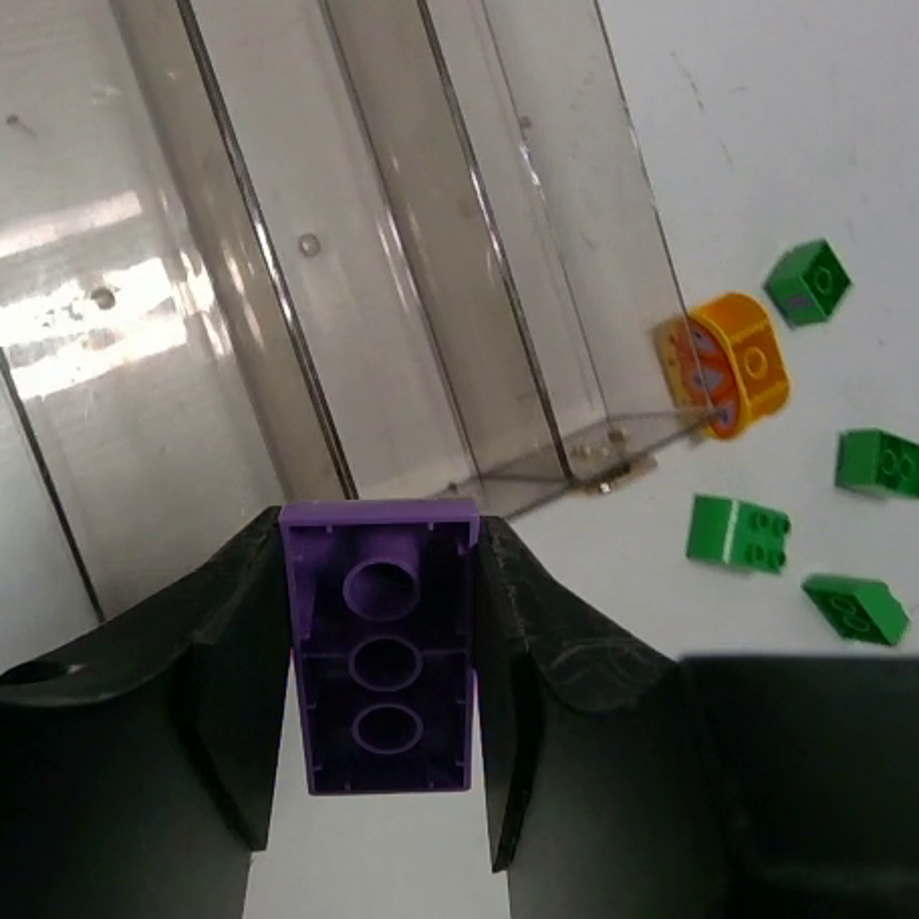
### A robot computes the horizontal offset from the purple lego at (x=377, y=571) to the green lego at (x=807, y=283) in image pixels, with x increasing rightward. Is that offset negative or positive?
positive

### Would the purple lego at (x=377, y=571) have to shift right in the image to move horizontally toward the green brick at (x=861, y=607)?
yes

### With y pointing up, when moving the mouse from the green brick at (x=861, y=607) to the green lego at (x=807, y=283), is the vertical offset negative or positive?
positive

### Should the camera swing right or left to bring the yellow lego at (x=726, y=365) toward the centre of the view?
right

